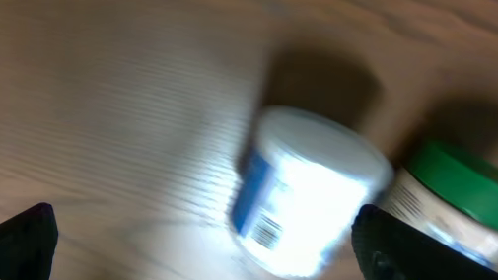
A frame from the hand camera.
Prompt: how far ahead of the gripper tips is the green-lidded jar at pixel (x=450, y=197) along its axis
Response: About 0.071 m, forward only.

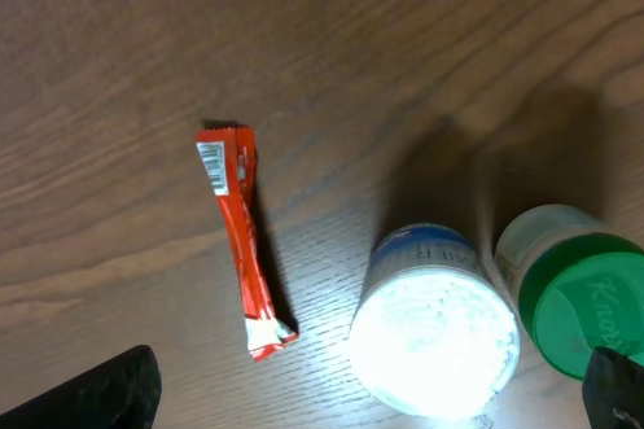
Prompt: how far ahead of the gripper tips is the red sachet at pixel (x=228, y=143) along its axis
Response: About 0.175 m, forward only.

